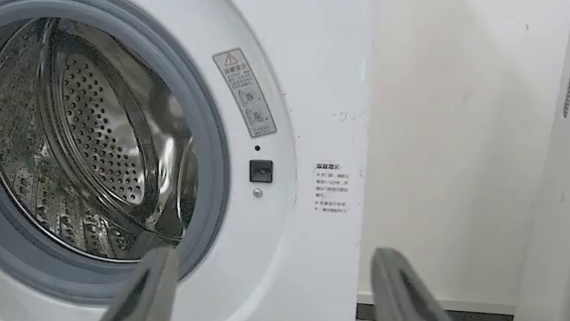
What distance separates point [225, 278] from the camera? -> Close to 50.7 centimeters.
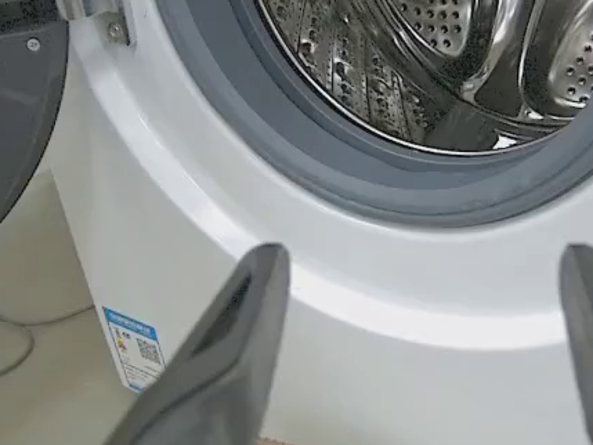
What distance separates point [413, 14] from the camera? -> Close to 76.3 centimeters.
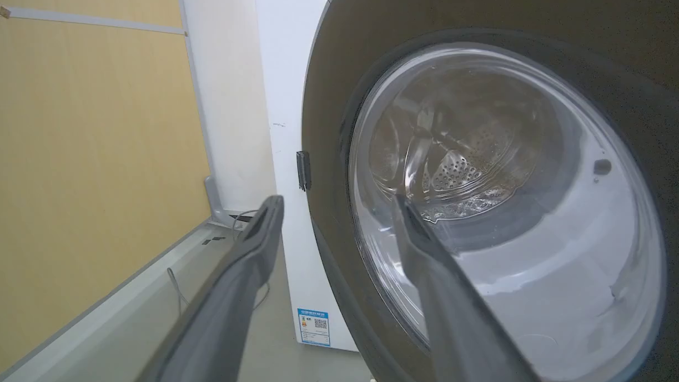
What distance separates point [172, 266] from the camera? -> Close to 98.0 centimeters.
